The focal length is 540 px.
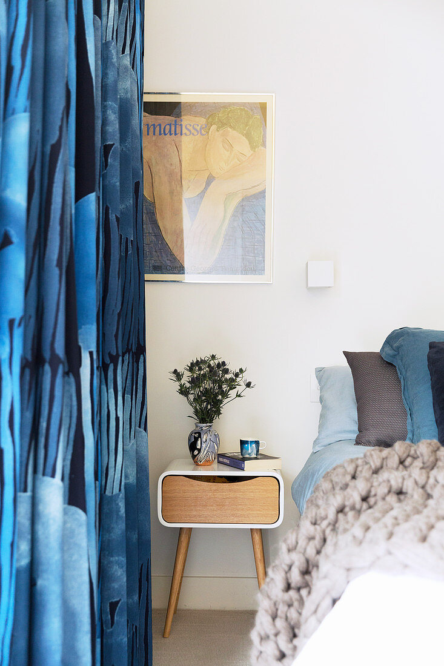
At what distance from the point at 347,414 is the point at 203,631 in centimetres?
107

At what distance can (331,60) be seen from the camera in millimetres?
2564

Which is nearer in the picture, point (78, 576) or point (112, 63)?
point (78, 576)

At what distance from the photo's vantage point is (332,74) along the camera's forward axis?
257 centimetres

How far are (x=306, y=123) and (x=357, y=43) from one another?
449mm

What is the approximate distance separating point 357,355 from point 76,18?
5.23 ft

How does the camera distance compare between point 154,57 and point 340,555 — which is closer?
point 340,555

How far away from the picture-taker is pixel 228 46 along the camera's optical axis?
2576 mm

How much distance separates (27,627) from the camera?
2.87 feet

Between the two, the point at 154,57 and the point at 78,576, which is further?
the point at 154,57

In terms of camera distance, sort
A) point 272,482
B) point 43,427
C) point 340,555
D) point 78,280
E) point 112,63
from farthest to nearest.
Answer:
point 272,482 > point 112,63 > point 78,280 > point 43,427 > point 340,555

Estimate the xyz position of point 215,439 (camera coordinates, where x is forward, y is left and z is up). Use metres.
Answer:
(2.33, 0.03, -0.46)

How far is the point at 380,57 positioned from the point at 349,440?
180cm

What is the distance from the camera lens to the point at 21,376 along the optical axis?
86 cm

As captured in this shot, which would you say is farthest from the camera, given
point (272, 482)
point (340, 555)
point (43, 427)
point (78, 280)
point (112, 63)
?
point (272, 482)

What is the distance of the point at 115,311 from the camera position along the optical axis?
131 centimetres

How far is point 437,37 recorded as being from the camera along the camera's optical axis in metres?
2.56

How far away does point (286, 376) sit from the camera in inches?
100

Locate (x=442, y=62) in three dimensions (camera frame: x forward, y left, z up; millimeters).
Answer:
(2557, -1041, 1280)

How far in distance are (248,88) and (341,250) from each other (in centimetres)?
89

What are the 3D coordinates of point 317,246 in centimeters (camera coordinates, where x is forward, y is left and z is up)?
(257, -45, 41)

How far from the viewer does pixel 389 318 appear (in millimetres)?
2553

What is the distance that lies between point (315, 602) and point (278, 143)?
93.5 inches
